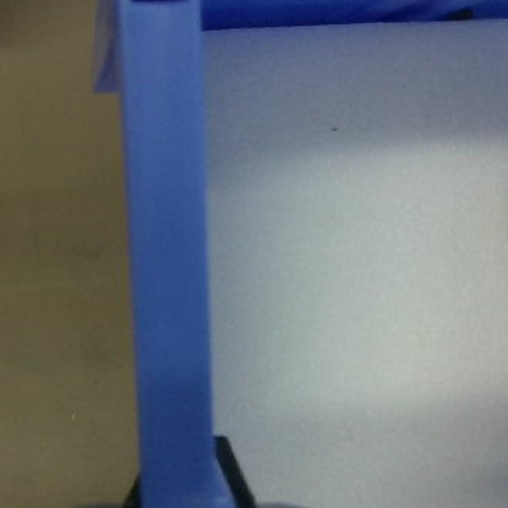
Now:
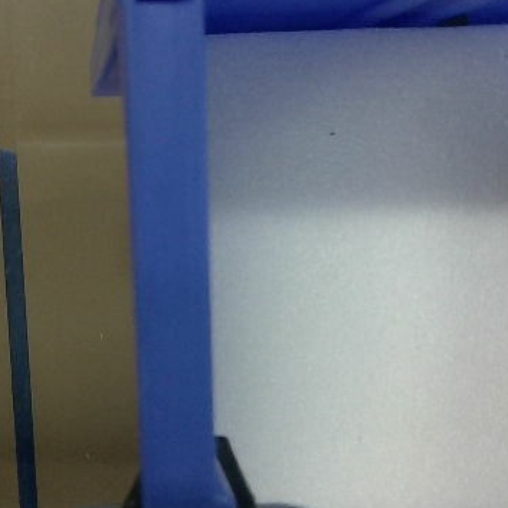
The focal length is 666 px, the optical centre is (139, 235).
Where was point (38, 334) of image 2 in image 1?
out of view
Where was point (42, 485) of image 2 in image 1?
out of view
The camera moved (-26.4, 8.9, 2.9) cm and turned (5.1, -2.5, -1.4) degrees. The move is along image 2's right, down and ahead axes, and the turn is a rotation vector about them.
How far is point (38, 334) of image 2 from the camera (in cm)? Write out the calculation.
Match in image 1: out of view, so can't triangulate
Depth by eye ≈ 36.1 cm
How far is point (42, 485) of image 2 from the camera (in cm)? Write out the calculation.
Match in image 1: out of view, so can't triangulate
Depth by eye ≈ 37.1 cm
